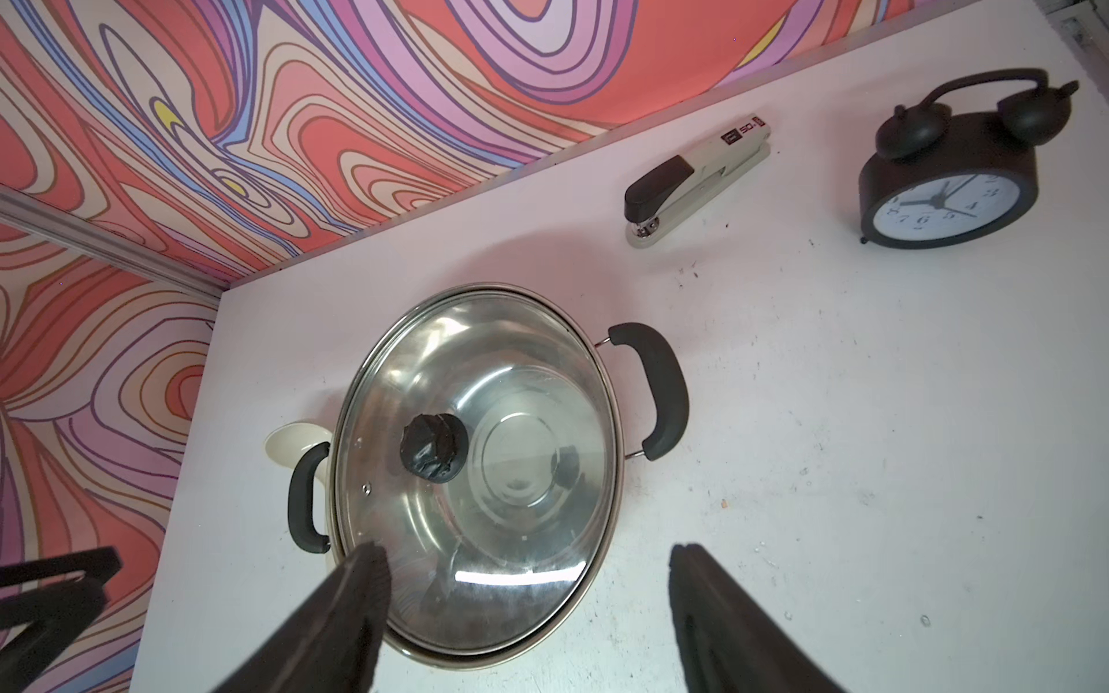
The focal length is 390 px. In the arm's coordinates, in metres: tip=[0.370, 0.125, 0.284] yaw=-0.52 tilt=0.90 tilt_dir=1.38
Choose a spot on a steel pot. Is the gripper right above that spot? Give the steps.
Steel pot: pixel (498, 371)
Where the gripper would land: (661, 526)
Error right in the picture ≈ -0.151 m
Error up in the picture ≈ 0.141 m
Picture right, in the arm's axes = (cos(yaw), sin(yaw)) = (cos(-0.52), sin(-0.52)) = (0.868, -0.497)
Picture up, in the arm's axes = (-sin(yaw), cos(yaw)) = (0.497, 0.868)
Move = error right * picture right + error up * picture up = -0.151 * (0.868, -0.497) + 0.141 * (0.497, 0.868) = (-0.061, 0.197) m
Goal = tip + move = (0.370, 0.125) + (-0.061, 0.197) = (0.309, 0.322) m
Length of the move = sqrt((-0.061)^2 + 0.197^2) = 0.206 m
Lined up (within 0.02 m)? 0.206 >= 0.02, so no
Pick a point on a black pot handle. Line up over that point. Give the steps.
Black pot handle: pixel (637, 335)
Where the gripper would land: (661, 526)
Error right in the picture ≈ 0.009 m, ignoring height (the point only appears left of the landing spot because of the viewpoint)
Error up in the picture ≈ 0.115 m
Picture right, in the arm's axes = (cos(yaw), sin(yaw)) = (cos(-0.52), sin(-0.52)) = (0.868, -0.497)
Picture up, in the arm's axes = (-sin(yaw), cos(yaw)) = (0.497, 0.868)
Move = error right * picture right + error up * picture up = 0.009 * (0.868, -0.497) + 0.115 * (0.497, 0.868) = (0.065, 0.095) m
Goal = tip + move = (0.370, 0.125) + (0.065, 0.095) = (0.435, 0.220) m
Length of the move = sqrt(0.065^2 + 0.095^2) = 0.115 m
Lined up to begin with (within 0.02 m)? 0.115 >= 0.02, so no
